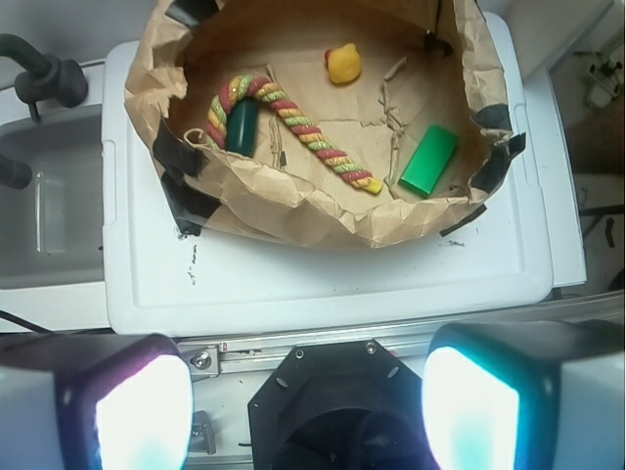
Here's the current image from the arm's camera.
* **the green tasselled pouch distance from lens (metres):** not visible
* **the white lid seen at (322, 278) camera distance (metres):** 0.290
